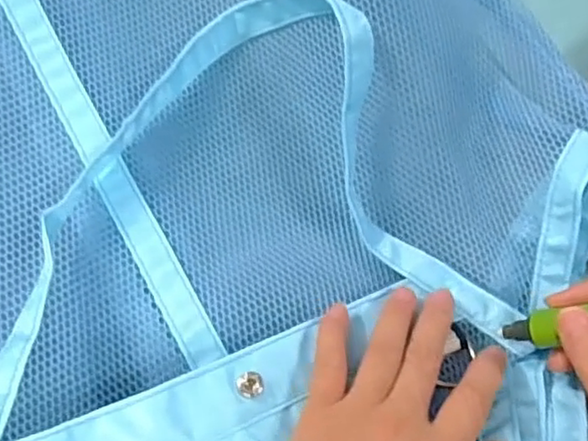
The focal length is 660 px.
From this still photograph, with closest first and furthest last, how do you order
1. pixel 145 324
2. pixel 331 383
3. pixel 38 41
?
pixel 331 383
pixel 145 324
pixel 38 41

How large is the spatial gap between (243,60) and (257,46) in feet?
0.04

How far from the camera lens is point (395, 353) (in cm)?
29.7

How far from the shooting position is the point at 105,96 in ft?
1.23

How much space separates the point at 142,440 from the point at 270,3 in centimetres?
23.9

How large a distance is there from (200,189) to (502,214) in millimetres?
167

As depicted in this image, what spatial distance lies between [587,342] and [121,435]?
0.671 feet

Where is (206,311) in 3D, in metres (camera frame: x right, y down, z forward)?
(-0.044, 0.047, 0.335)

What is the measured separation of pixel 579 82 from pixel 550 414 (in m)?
0.18

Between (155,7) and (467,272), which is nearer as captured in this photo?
(467,272)

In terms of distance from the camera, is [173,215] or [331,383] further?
[173,215]

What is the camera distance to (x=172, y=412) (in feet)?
0.93

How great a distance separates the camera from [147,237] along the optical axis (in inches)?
13.70

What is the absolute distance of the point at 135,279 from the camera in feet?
1.12

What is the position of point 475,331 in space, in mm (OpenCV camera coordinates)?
(94, 58, 336)

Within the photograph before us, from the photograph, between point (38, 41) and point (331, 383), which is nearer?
point (331, 383)

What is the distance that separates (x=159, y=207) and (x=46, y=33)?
0.12 m

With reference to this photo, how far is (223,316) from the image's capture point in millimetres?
337

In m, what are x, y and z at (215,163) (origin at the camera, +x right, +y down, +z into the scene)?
(-0.044, -0.032, 0.380)

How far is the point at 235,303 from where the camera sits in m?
0.34

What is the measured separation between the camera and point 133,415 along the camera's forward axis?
27.9 cm

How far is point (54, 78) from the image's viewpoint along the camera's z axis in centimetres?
36.9

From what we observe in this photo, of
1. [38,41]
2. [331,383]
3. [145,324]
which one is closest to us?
[331,383]
